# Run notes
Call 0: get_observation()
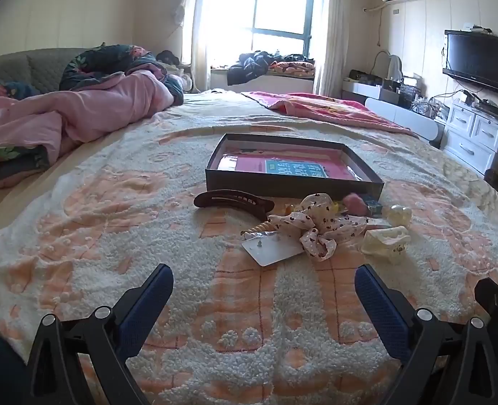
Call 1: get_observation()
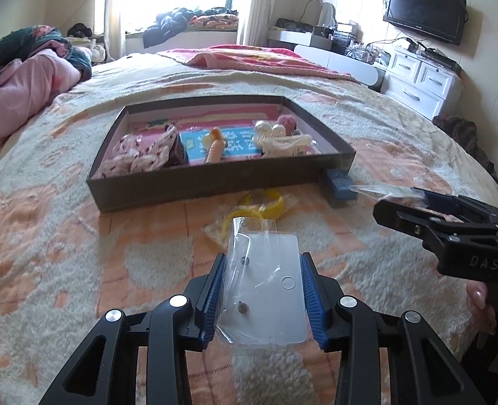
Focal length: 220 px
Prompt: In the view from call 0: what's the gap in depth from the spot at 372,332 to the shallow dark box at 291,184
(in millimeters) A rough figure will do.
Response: ~181mm

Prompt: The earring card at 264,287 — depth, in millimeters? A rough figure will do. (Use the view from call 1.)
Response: ~100mm

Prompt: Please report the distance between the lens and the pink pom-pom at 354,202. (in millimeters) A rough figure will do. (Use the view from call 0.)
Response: ~290mm

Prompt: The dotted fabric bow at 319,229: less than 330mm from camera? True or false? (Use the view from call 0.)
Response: True

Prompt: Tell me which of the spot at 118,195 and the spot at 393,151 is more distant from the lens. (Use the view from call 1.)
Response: The spot at 393,151

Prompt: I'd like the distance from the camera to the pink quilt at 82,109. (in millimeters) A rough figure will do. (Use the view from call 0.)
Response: ~538mm

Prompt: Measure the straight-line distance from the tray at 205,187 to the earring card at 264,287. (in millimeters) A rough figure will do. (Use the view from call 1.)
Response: ~132mm

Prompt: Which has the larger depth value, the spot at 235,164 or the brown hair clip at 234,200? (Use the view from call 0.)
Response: The spot at 235,164

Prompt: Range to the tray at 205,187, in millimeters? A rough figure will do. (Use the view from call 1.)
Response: ~209mm

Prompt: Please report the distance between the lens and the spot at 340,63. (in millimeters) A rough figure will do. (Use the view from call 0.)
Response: ~2410mm

